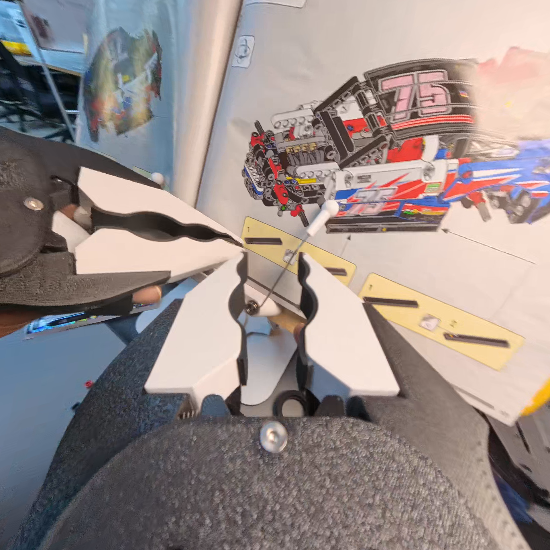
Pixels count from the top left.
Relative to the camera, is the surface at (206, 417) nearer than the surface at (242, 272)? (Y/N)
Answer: Y.
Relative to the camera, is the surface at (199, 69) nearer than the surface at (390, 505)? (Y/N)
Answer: N.
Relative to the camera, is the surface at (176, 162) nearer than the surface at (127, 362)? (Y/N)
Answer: N.
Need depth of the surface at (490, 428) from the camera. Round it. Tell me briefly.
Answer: The distance between the lens and the surface at (490, 428) is 19 centimeters.
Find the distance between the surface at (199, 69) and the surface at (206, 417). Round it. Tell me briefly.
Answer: The estimated distance from the surface at (206, 417) to the surface at (199, 69) is 20 centimeters.
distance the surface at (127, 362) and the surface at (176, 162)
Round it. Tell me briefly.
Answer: Between the surface at (127, 362) and the surface at (176, 162), the distance is 16 centimeters.
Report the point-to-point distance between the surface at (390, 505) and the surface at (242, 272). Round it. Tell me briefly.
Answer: A string stretched from the surface at (390, 505) to the surface at (242, 272) would measure 10 centimeters.
